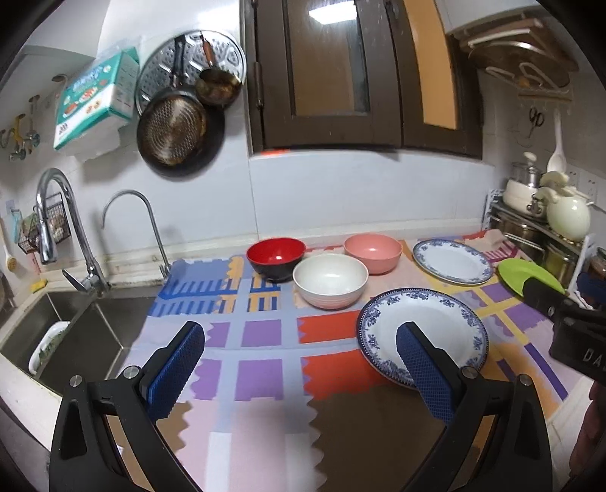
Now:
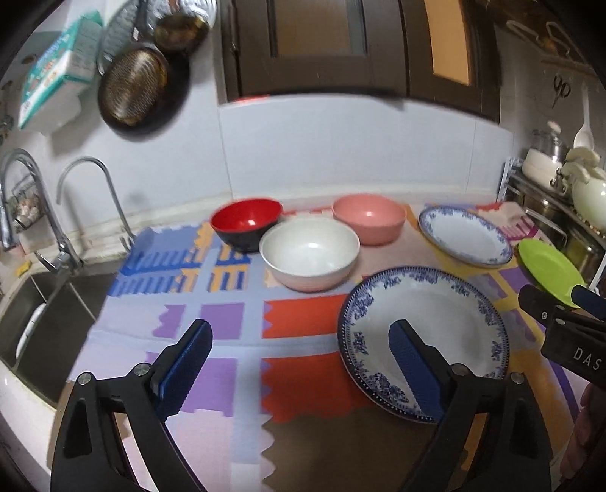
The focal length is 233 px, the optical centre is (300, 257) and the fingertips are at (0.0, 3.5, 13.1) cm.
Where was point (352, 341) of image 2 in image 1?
[368, 340]
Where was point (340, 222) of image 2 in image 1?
[350, 256]
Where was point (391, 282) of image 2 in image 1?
[392, 300]
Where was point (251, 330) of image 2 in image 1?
[289, 338]
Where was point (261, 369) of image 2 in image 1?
[302, 364]
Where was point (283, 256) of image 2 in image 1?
[308, 283]
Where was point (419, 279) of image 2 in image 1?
[414, 297]
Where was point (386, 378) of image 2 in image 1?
[394, 363]
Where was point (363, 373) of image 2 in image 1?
[377, 360]
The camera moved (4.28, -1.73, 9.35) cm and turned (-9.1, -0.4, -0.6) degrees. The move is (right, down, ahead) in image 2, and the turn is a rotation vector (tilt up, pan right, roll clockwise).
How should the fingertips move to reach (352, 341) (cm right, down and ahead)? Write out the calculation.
Same point in image 1: (368, 340)
Lens distortion: too large to triangulate
Depth by eye ≈ 22.4 cm
Right of the camera ≈ 5.4 cm
Down from the camera ≈ 8.7 cm
From the fingertips = (right, down, depth) − fingertips = (5.4, 8.7, 22.4) − (0.0, 3.5, 13.1) = (5.4, 5.2, 9.3) cm
Between the fingers? no
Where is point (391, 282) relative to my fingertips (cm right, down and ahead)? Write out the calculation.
Same point in image 1: (392, 300)
Lens distortion: too large to triangulate
Depth by eye ≈ 29.3 cm
Right of the camera ≈ 12.1 cm
Down from the camera ≈ 3.3 cm
From the fingertips = (right, down, depth) − fingertips = (12.1, 3.3, 29.3) − (0.0, 3.5, 13.1) = (12.1, -0.2, 16.2) cm
Between the fingers? no
